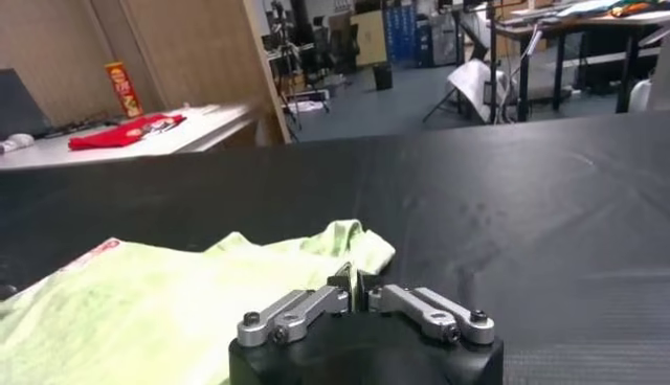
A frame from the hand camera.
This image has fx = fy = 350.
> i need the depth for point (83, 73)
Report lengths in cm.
about 169.8 cm
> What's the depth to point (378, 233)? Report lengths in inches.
about 12.2 in
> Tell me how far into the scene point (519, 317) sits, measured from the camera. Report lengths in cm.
about 20.2 cm
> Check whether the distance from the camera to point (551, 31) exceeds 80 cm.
yes
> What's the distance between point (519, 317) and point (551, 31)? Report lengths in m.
about 1.953 m
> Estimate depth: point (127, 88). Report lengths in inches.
about 52.3 in
